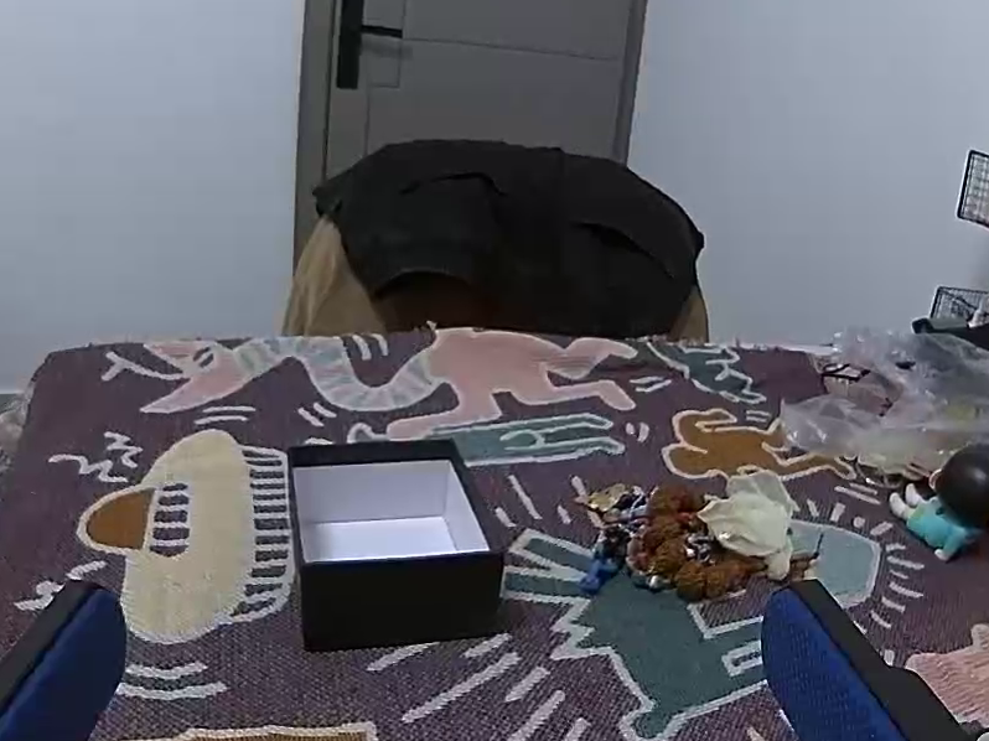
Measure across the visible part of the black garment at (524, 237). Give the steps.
Actual size ≈ 47.8 cm
Edges: (316, 206), (694, 263)
Size in the image = √((694 − 316)² + (263 − 206)²) = 382 px
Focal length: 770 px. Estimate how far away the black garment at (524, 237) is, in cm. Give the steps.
Distance = focal length × actual size / size in the image = 770 × 47.8 / 382 = 96.4 cm
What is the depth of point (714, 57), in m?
1.571
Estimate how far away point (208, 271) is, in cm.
187.5
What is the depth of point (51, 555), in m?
0.409
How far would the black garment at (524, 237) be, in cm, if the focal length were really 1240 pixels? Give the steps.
Distance = focal length × actual size / size in the image = 1240 × 47.8 / 382 = 155.2 cm
